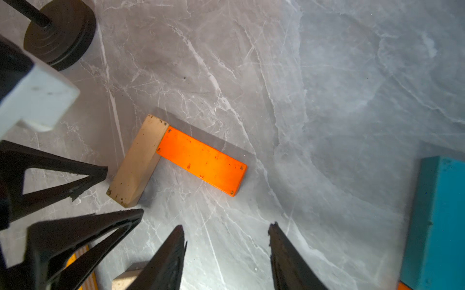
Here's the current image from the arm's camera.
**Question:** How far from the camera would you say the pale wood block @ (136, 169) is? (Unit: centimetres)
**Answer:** Close to 16.5 centimetres.

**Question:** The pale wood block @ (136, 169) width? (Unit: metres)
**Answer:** I'd estimate 0.033 metres.

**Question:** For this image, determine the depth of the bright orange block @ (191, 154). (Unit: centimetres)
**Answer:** I'd say 15.7 centimetres.

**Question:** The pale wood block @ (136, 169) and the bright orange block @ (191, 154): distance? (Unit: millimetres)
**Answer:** My estimate is 60 millimetres.

